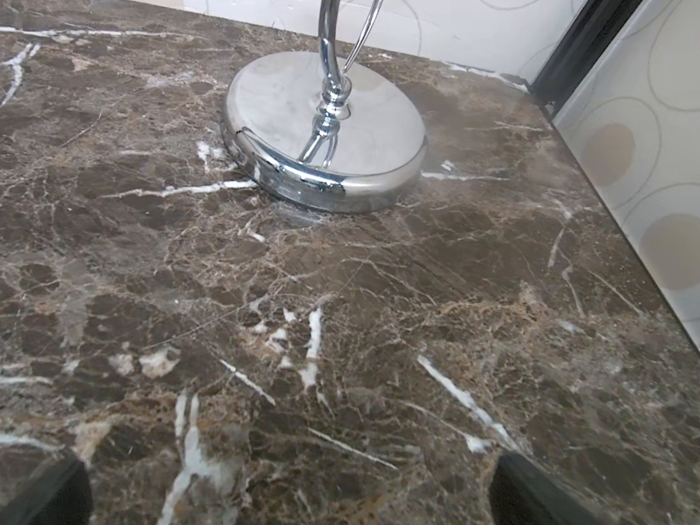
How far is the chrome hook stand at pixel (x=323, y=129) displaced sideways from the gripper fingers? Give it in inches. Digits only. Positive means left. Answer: -0.7
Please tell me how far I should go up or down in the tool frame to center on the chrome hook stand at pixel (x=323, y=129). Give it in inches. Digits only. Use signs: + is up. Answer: 1.1
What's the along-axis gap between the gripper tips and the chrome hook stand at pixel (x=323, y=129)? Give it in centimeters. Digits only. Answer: 21.0
